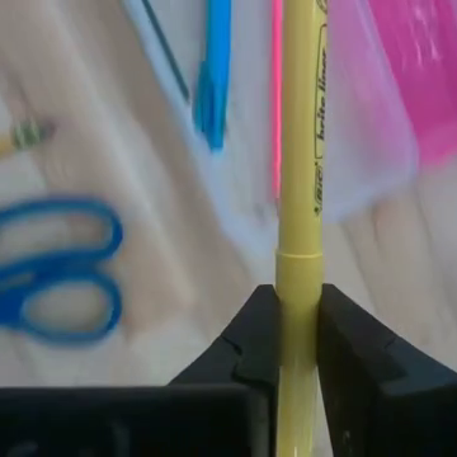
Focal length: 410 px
Q: So how far away from us is the barrel at x=298, y=274 in this picture?
A: 9.1 centimetres
Q: Check whether the end effector's approach axis comes within 3 centimetres of the blue pen at x=213, y=76.
A: no
Q: From the fingertips, how far forward (along the gripper axis) is the blue pen at x=213, y=76?
A: 14.8 centimetres
Q: Depth estimate for the yellow highlighter at x=298, y=151, please.
A: 8.8 centimetres
